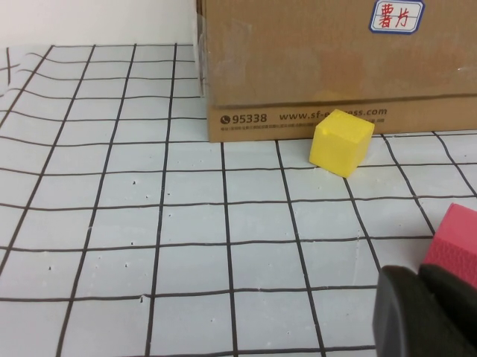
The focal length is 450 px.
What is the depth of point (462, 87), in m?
0.39
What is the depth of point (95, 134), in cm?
41.1
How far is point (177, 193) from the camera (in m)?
0.35
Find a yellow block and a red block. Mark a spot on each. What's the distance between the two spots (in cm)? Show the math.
Yellow block: pixel (341, 140), depth ≈ 35.1 cm
Red block: pixel (455, 245), depth ≈ 26.9 cm
Offset across the image ≈ 8.5 cm
Depth offset = 35.1 − 26.9 = 8.2 cm
Distance = √(offset across the image² + depth offset²) = √(8.5² + 8.2²) = 11.8 cm
